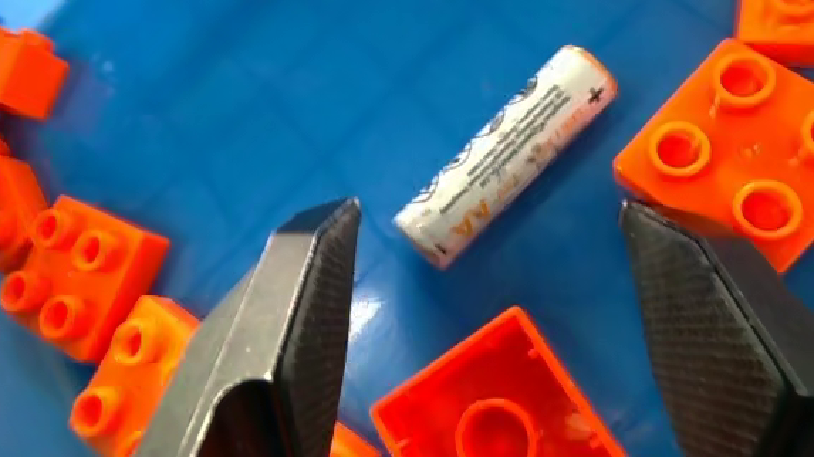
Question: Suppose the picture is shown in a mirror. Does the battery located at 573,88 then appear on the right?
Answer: no

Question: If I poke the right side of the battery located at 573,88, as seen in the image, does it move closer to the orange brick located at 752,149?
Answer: no

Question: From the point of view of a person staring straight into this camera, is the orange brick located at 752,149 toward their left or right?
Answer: left

